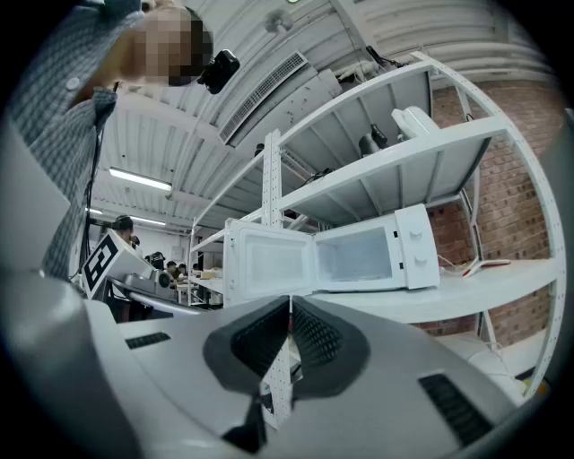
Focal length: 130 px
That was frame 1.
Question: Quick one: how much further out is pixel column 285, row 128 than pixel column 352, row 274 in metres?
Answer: 0.525m

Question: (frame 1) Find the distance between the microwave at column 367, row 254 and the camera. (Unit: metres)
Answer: 0.636m

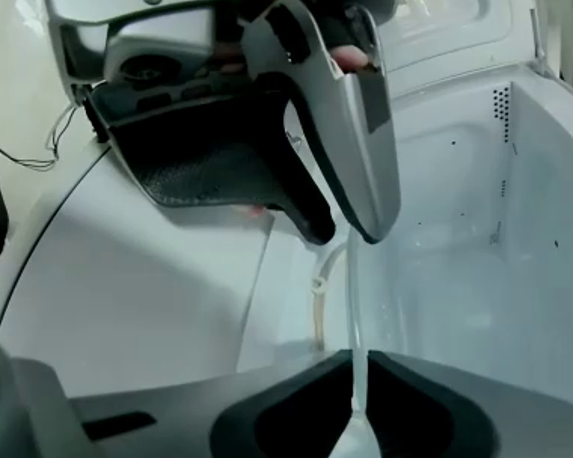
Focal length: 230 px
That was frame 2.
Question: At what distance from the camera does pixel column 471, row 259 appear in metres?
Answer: 0.257m

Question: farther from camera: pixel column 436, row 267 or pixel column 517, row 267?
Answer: pixel column 436, row 267

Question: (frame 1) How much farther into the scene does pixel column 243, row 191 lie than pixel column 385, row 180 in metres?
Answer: 0.742m

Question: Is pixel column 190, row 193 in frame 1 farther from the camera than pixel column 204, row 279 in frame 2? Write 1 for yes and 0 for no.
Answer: 1

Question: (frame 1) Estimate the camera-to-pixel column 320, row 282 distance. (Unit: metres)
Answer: 0.543m

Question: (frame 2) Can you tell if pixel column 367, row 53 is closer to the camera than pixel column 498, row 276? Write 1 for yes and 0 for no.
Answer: 1

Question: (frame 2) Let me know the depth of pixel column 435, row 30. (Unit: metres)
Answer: 0.112m

